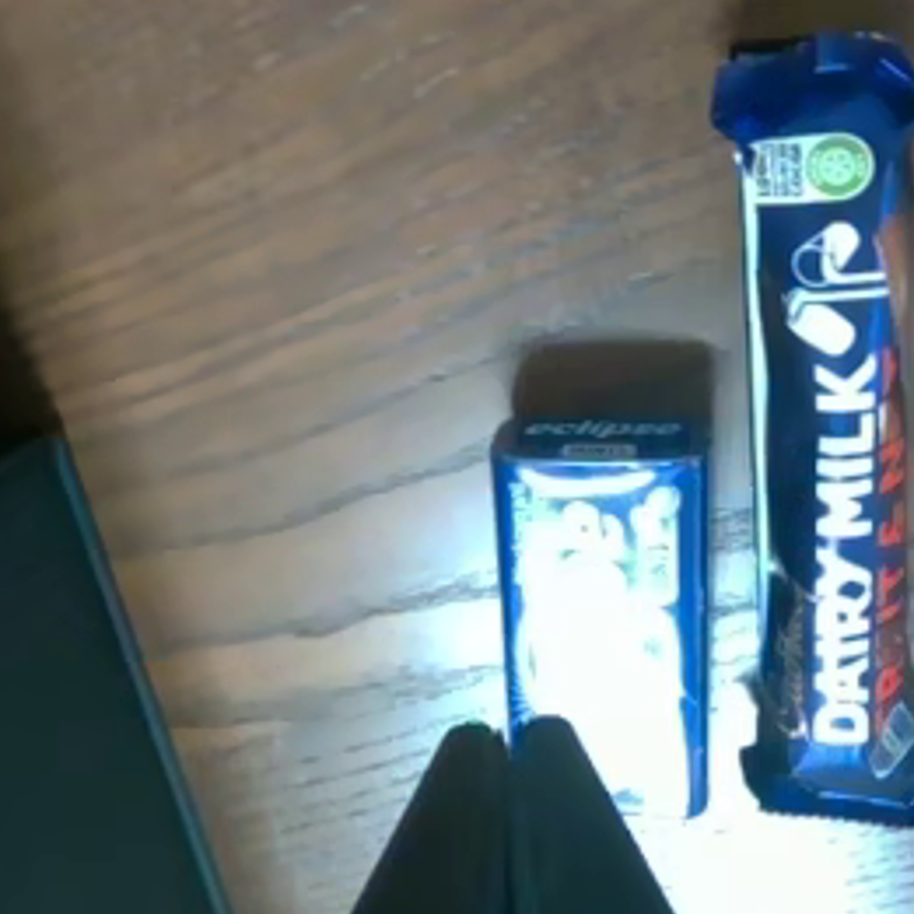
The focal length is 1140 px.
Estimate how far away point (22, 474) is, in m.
0.235
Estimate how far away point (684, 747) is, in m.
0.215
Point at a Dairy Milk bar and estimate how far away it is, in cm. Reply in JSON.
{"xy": [828, 432], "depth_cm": 18.4}
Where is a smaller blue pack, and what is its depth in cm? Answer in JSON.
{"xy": [607, 590], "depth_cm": 20.7}
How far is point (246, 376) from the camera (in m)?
0.233
